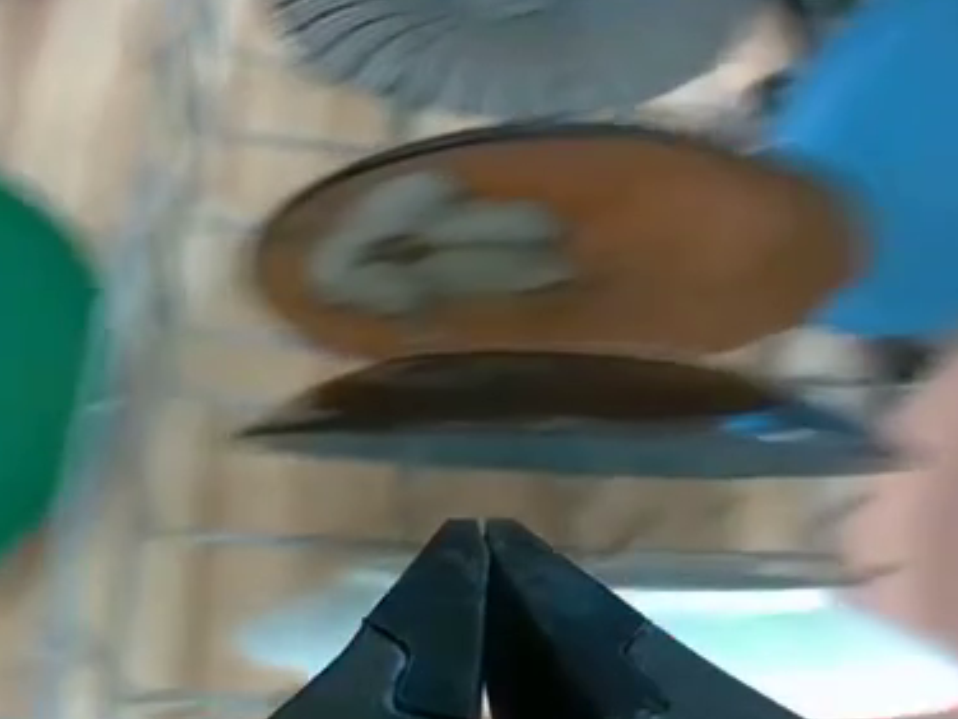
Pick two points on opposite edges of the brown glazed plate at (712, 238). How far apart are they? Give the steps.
Actual size ≈ 20.4 cm
Opposite edges: (253, 244), (859, 234)
Size in pixels = √((859 - 253)² + (244 - 234)²) = 606 px
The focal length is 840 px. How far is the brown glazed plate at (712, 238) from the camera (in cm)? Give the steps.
Depth = focal length · actual size / size in pixels = 840 · 20.4 / 606 = 28.3 cm
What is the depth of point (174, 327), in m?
0.435
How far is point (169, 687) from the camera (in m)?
0.353
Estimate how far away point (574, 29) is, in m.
0.393
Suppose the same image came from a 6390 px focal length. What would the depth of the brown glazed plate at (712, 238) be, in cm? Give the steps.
Depth = focal length · actual size / size in pixels = 6390 · 20.4 / 606 = 215.1 cm
